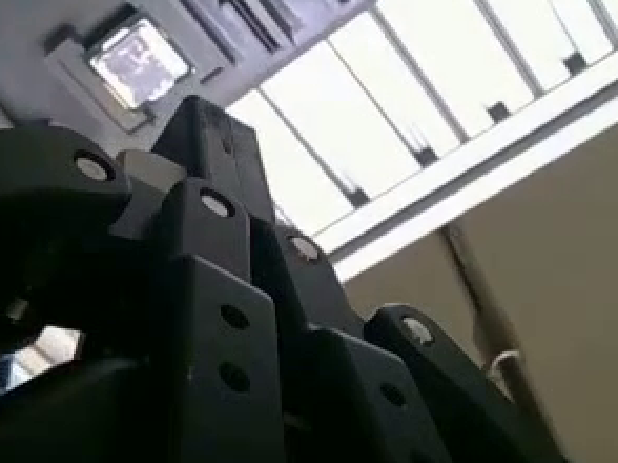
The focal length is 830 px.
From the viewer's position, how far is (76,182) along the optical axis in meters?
0.102

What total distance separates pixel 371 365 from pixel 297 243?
0.098ft

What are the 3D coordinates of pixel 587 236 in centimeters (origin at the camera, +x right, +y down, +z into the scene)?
(37.5, 0.5, 120.8)

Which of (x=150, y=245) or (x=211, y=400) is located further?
(x=150, y=245)

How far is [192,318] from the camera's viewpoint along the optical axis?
87 mm

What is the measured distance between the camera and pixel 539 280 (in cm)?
124.3

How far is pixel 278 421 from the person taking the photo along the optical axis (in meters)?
0.082

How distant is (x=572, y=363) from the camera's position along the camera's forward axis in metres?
1.344

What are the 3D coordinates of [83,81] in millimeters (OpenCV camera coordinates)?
(-100, -67, 357)

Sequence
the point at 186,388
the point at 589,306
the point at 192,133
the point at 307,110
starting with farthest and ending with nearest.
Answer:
the point at 589,306, the point at 307,110, the point at 192,133, the point at 186,388

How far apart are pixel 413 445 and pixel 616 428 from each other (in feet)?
4.793

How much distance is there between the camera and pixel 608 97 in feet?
1.353

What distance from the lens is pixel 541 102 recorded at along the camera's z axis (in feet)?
1.343

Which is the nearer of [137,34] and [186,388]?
[186,388]

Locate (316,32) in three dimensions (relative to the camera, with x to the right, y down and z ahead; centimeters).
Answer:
(0.3, -8.7, 36.4)

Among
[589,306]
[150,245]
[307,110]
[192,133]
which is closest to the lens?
[150,245]

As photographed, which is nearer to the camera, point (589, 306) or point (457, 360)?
point (457, 360)

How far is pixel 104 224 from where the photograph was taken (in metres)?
0.106

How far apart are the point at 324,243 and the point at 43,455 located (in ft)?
1.221

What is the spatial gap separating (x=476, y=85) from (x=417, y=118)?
0.101 feet

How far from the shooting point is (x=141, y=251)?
0.108 metres

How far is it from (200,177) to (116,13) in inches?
9.76
